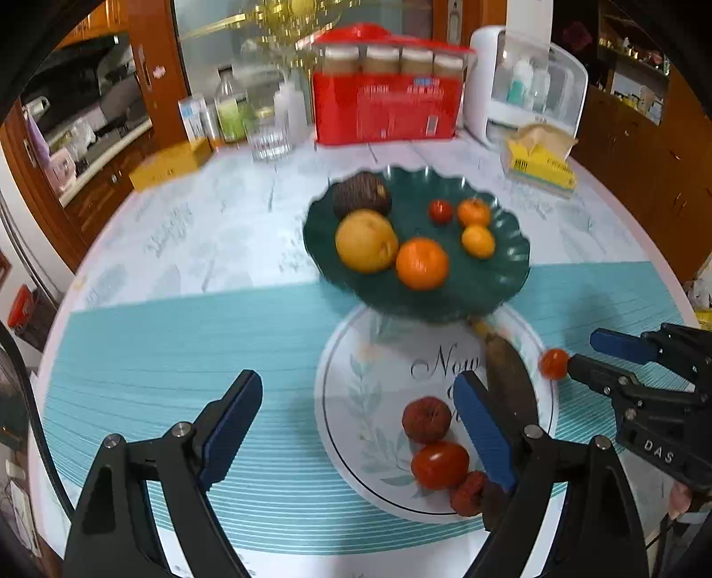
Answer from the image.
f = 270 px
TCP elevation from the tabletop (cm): 6.9
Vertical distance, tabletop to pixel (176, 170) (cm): 1.6
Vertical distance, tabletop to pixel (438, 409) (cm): 2.4
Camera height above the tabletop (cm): 19.5
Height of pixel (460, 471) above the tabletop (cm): 2.5
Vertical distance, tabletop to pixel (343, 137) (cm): 2.1
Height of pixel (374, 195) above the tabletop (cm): 5.9
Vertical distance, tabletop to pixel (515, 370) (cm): 3.0
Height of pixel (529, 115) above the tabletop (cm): 10.8
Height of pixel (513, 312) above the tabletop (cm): 0.0
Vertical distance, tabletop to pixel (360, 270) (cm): 1.8
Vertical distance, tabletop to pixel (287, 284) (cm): 0.0
